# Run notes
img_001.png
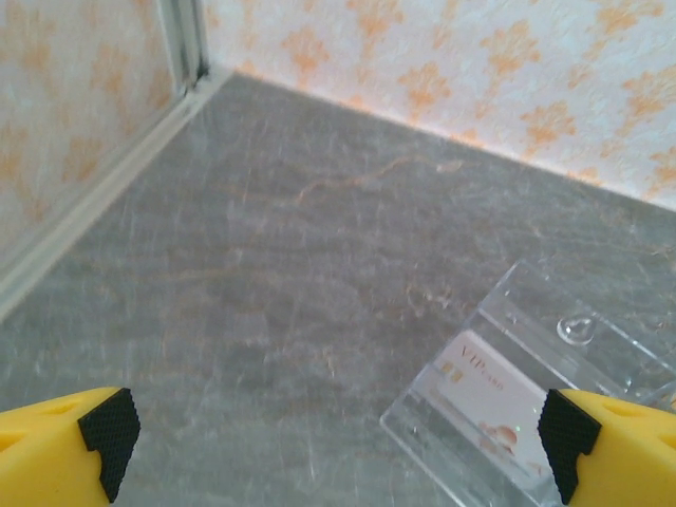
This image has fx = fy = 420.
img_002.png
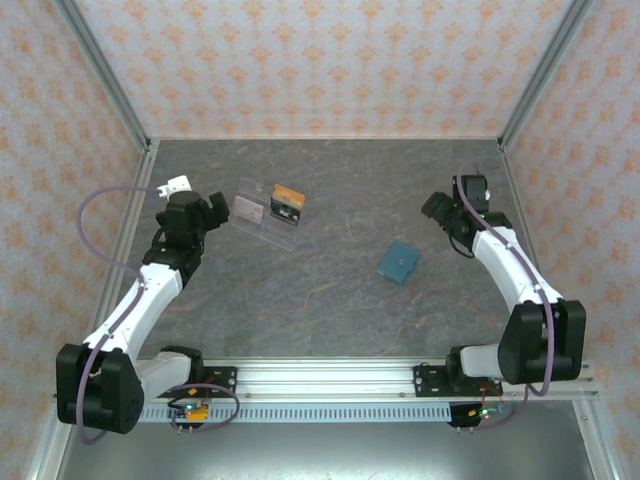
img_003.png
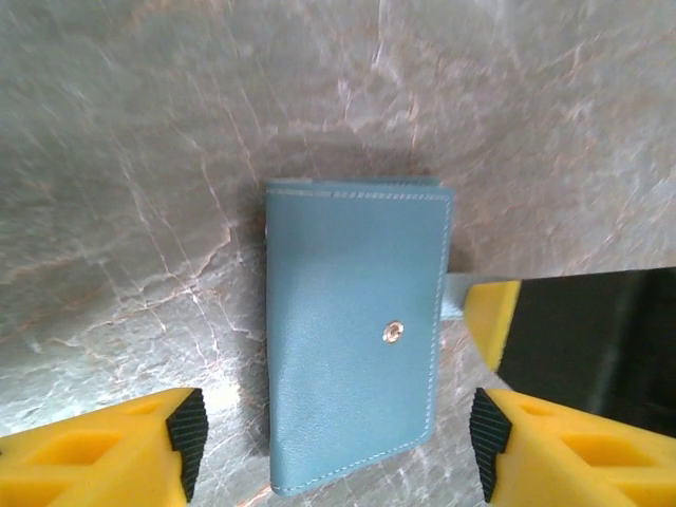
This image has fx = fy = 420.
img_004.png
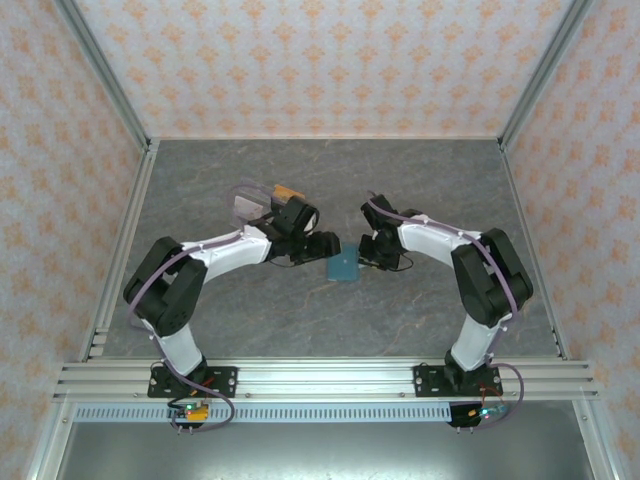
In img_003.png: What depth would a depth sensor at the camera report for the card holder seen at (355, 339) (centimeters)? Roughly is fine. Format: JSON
{"estimate_cm": 14}
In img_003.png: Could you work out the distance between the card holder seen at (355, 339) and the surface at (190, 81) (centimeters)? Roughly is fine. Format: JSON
{"estimate_cm": 10}
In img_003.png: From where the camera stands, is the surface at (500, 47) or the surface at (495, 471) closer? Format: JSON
{"estimate": "surface at (495, 471)"}
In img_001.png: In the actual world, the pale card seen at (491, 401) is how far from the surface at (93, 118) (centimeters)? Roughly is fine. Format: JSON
{"estimate_cm": 44}
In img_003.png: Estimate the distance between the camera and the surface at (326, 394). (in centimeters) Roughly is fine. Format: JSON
{"estimate_cm": 14}
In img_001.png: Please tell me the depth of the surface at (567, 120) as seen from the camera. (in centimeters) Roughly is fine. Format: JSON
{"estimate_cm": 44}
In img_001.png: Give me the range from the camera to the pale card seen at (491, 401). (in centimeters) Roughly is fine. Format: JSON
{"estimate_cm": 24}
